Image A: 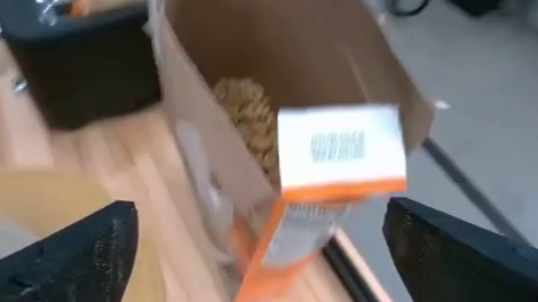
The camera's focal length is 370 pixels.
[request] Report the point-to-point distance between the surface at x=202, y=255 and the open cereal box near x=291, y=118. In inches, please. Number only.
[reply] 12.0
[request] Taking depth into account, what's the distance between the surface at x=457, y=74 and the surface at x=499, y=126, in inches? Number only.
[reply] 13.2
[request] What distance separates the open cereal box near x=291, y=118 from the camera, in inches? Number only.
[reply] 7.2
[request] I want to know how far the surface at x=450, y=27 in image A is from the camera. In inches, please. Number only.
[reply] 87.8
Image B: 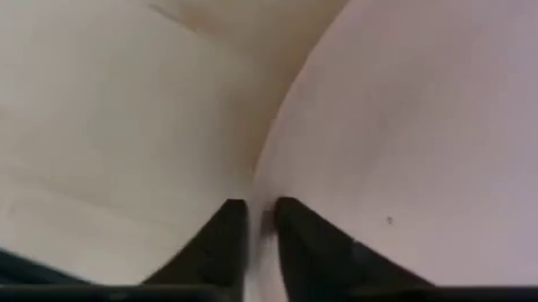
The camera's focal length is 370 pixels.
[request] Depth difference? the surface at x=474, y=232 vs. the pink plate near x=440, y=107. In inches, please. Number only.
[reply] 0.8
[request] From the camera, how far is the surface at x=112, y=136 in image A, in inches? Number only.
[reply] 19.7
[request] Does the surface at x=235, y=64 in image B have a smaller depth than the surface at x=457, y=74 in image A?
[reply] Yep
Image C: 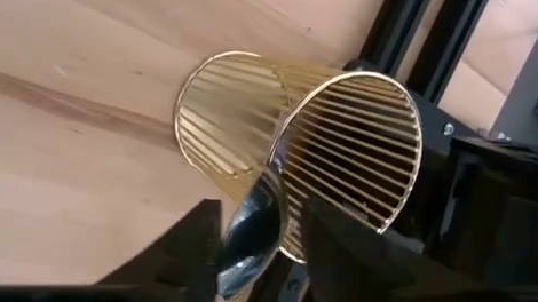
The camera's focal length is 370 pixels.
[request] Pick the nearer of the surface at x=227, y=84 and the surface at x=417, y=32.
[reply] surface at x=227, y=84
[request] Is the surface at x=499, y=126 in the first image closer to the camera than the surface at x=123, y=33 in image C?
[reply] Nope
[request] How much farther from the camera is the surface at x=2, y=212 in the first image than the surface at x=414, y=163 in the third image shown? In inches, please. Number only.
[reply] 8.4
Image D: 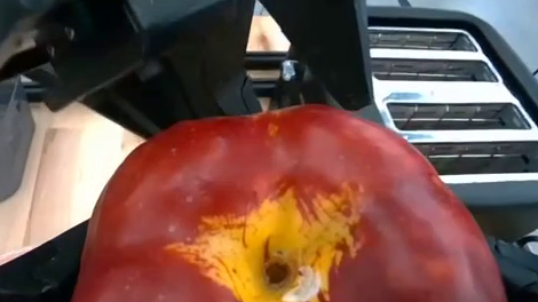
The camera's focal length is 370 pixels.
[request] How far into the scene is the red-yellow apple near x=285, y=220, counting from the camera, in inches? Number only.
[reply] 2.5
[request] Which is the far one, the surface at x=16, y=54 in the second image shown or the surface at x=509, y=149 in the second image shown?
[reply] surface at x=509, y=149 in the second image shown
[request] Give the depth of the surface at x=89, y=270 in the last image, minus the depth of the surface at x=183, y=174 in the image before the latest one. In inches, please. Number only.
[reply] -6.5
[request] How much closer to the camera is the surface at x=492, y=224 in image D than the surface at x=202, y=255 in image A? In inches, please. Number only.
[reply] 4.6
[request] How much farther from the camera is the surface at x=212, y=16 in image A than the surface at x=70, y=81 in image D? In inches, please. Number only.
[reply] 8.4
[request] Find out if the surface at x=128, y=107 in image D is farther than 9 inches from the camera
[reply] Nope
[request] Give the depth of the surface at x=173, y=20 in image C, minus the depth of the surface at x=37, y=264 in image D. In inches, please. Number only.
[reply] 5.4
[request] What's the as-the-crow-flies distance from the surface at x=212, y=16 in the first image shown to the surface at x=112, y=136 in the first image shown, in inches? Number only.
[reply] 11.0
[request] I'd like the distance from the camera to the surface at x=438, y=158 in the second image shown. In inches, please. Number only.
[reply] 4.4
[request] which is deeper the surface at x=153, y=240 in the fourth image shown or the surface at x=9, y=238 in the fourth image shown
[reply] surface at x=9, y=238 in the fourth image shown
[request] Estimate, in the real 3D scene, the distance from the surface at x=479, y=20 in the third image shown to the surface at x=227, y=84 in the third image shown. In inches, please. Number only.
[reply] 9.1
